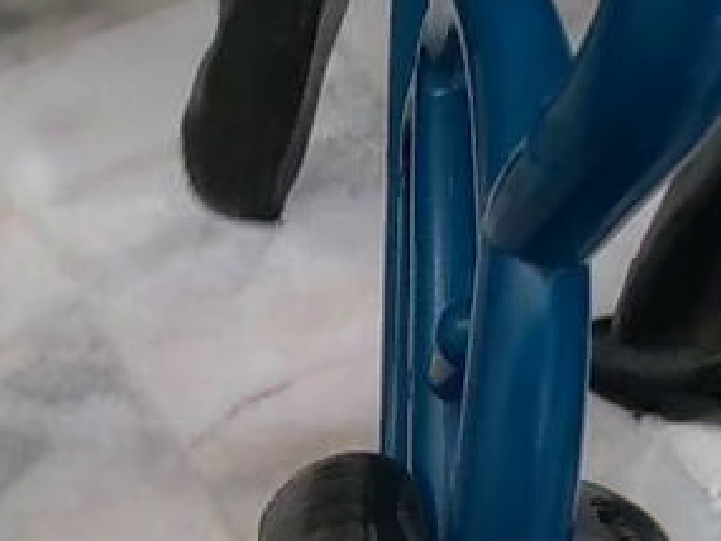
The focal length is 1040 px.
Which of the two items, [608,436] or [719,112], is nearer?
[719,112]

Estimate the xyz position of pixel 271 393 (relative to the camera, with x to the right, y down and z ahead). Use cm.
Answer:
(-6.8, 9.8, 79.9)

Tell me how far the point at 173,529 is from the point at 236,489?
58 mm

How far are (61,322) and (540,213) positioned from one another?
803 mm

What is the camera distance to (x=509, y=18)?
3.15 inches

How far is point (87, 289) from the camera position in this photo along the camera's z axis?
83.2 cm

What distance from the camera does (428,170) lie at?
10.4 centimetres

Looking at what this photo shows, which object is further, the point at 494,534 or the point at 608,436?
the point at 608,436

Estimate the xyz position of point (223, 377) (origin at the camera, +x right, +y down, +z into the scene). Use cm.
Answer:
(-10.6, 8.6, 80.3)

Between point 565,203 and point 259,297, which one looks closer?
point 565,203

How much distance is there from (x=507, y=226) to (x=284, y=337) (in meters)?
0.75

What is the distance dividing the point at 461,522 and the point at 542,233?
0.02 m

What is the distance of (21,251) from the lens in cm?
84.6

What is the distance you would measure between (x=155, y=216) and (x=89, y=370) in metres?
0.14

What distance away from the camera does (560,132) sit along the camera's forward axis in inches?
2.47

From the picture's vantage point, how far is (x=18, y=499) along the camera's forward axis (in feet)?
2.58

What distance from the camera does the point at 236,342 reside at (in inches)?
31.93

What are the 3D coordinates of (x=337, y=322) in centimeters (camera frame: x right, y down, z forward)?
(-1.7, 4.3, 81.5)

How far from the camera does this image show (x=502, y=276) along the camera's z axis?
0.223 feet

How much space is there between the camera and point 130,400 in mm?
802

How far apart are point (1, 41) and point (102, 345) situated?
0.29 meters
